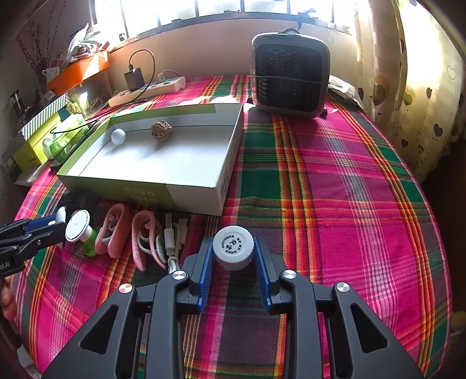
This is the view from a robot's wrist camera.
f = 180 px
Input: To be placed on the small heater, does the small white bottle have to go down or up in the frame?
Output: Up
Input: Does the small heater lie closer to the camera than the small white bottle, or farther from it?
Output: Farther
Input: Quick one: the small white bottle narrower than 5 cm?
Output: Yes
